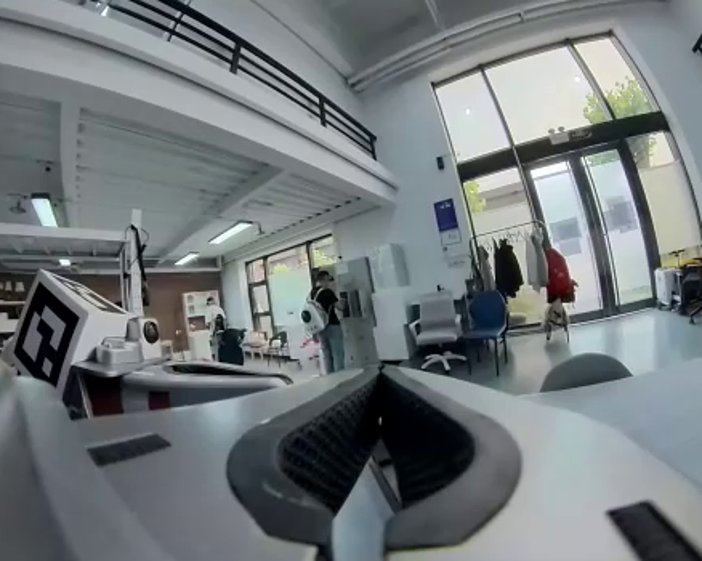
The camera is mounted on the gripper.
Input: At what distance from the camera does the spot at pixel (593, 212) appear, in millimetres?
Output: 2280
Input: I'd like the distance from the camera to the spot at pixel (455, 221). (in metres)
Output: 3.156
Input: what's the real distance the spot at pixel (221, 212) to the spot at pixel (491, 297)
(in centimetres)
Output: 358.9
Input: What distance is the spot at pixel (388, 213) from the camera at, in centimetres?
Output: 372.2
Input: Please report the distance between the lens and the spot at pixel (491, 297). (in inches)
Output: 96.5
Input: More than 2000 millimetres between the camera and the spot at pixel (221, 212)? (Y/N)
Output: Y
